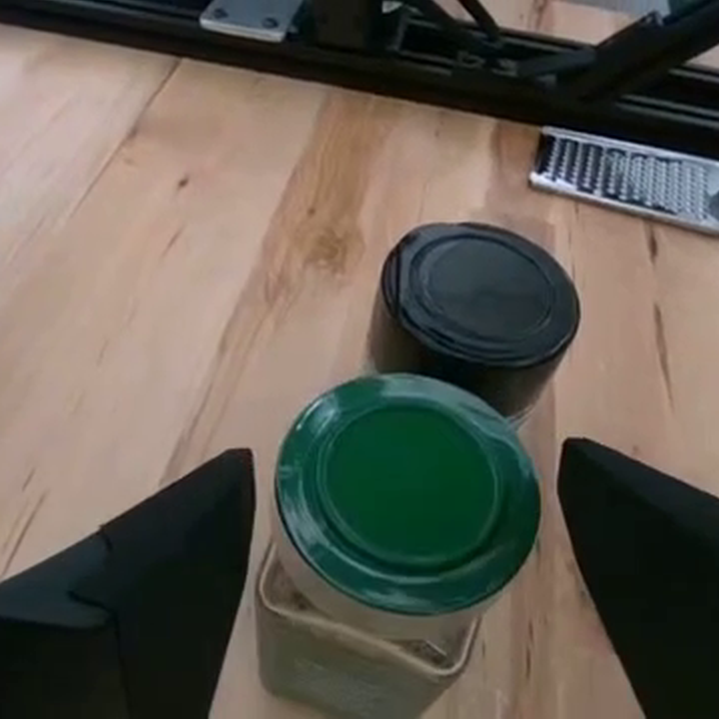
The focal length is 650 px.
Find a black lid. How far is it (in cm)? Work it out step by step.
Location: (477, 289)
Opposite edges: (383, 269), (577, 318)
Span in the image = √((577 − 383)² + (318 − 269)²) = 200 px
Actual span ≈ 4.3 cm
Distance = focal length × actual span / span in the image = 650 × 4.3 / 200 = 14.0 cm
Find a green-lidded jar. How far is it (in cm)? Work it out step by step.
Location: (407, 477)
Opposite edges: (277, 506), (539, 506)
Span in the image = 539 − 277 = 262 px
Actual span ≈ 4.3 cm
Distance = focal length × actual span / span in the image = 650 × 4.3 / 262 = 10.7 cm
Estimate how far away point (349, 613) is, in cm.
10.0
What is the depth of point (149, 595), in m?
0.068
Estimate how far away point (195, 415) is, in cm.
23.6
